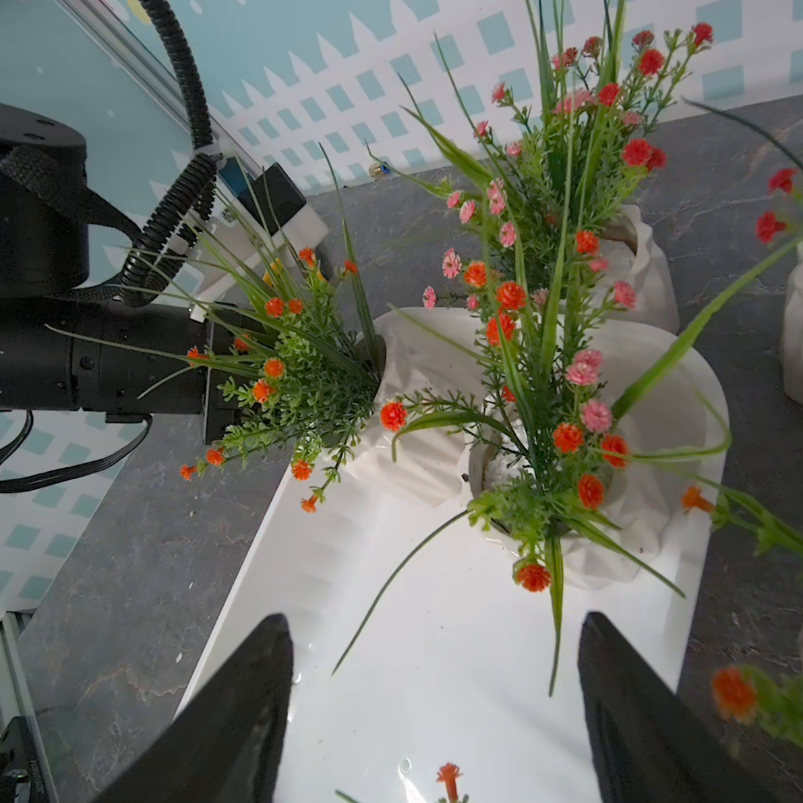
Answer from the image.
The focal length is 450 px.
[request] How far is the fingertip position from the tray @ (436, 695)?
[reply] The gap is 8.3 inches.
